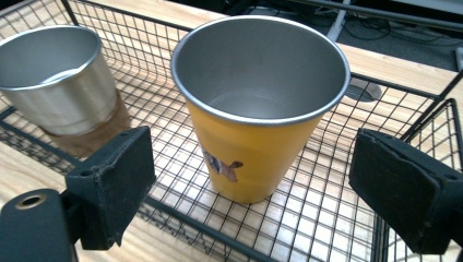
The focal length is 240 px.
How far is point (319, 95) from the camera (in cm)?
13.9
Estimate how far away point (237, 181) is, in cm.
14.8
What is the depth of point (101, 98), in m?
0.187
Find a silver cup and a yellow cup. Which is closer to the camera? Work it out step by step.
Silver cup: at (55, 91), depth ≈ 15.3 cm
Yellow cup: at (257, 142), depth ≈ 10.5 cm
Compare the depths: 10.5 < 15.3
Answer: yellow cup
